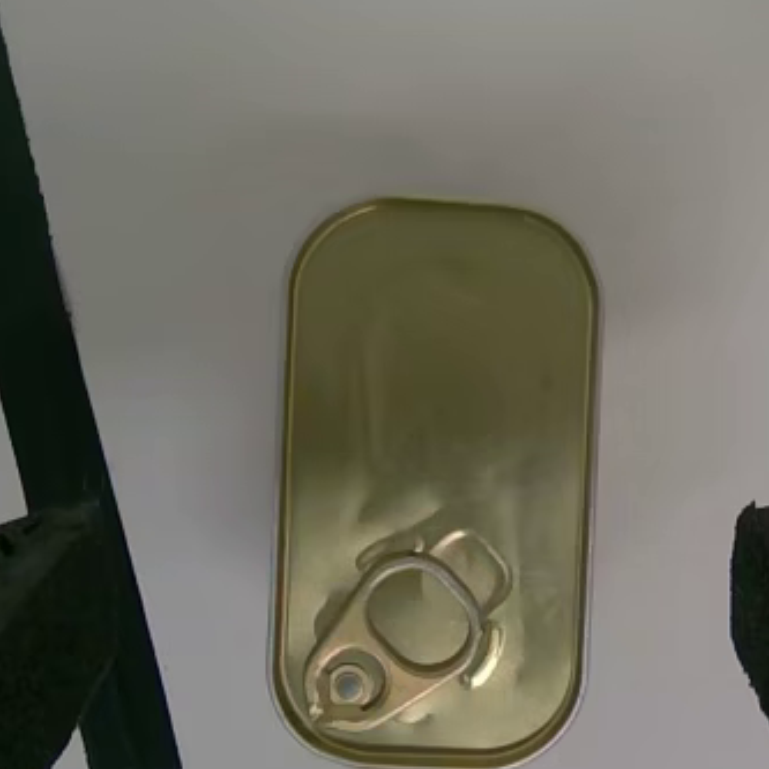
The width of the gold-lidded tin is 0.055 meters.
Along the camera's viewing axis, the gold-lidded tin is 0.161 meters out.
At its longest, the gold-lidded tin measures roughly 0.101 meters.
